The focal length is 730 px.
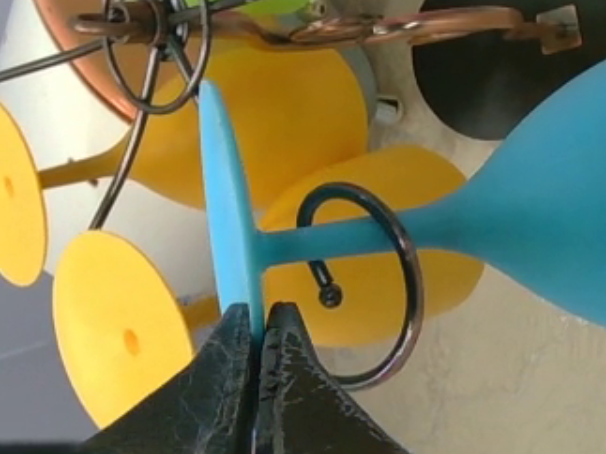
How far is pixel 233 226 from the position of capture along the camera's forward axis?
0.465 feet

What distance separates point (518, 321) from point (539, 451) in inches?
3.85

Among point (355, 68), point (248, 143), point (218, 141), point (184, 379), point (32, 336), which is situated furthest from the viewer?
point (32, 336)

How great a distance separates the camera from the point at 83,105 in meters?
0.397

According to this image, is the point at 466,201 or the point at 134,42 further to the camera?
the point at 134,42

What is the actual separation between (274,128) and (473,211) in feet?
0.585

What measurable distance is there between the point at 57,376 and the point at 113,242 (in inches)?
23.09

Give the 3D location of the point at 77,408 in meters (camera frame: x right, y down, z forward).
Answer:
(-0.219, 0.176, 0.716)

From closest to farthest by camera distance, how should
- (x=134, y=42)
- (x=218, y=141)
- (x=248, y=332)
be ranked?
1. (x=248, y=332)
2. (x=218, y=141)
3. (x=134, y=42)

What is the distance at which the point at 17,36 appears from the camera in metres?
0.431

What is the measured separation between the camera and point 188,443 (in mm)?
80

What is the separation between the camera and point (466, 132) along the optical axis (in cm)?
49.8

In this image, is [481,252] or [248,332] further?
[481,252]

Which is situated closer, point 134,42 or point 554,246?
point 554,246

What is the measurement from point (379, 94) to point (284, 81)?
0.776 feet

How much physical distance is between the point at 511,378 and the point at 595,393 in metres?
0.063

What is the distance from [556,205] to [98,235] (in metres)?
0.140

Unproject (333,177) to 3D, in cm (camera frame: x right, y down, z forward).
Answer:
(1.3, -2.2, 32.7)

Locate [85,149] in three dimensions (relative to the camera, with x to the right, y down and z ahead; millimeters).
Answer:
(-124, -44, 414)

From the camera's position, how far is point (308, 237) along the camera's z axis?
14.7 cm

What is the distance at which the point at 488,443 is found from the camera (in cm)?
56.5

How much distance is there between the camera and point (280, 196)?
32.3 centimetres

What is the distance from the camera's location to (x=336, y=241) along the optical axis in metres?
0.149
